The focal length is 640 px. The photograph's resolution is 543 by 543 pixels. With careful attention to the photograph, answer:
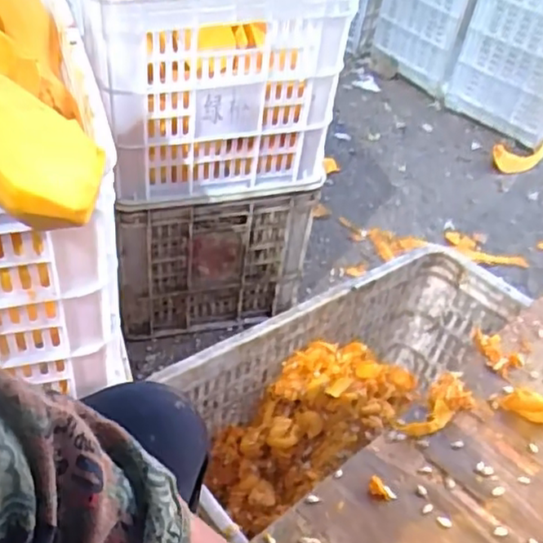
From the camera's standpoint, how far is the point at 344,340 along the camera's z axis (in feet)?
3.115

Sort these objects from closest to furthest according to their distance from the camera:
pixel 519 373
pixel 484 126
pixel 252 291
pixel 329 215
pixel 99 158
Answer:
pixel 99 158
pixel 519 373
pixel 252 291
pixel 329 215
pixel 484 126

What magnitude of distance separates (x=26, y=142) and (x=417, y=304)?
0.708m

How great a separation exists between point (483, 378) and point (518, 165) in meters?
1.043

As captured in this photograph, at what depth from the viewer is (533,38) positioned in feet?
5.452

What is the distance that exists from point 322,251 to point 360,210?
159mm

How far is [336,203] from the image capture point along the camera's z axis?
4.849ft

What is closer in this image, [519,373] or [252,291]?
[519,373]

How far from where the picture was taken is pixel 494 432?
68.6 cm

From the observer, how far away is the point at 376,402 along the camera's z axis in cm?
86.9

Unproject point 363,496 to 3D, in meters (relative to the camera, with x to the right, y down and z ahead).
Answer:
(0.086, 0.214, 0.609)

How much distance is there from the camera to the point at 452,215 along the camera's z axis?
155.8 cm

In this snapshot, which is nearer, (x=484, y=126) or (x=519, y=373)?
(x=519, y=373)

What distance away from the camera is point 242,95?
0.919 metres

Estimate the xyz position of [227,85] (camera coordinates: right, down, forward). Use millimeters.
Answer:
(-64, -243, 905)

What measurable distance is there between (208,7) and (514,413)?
56.8cm

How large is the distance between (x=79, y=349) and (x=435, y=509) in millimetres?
369

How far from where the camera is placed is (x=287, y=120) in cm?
96.4

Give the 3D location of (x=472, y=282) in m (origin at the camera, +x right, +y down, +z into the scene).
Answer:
(0.266, 0.021, 0.937)

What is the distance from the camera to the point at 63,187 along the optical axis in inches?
16.69

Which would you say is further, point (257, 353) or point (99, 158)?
point (257, 353)

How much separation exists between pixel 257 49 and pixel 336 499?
1.884 feet

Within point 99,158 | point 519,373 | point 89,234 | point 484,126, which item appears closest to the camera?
point 99,158
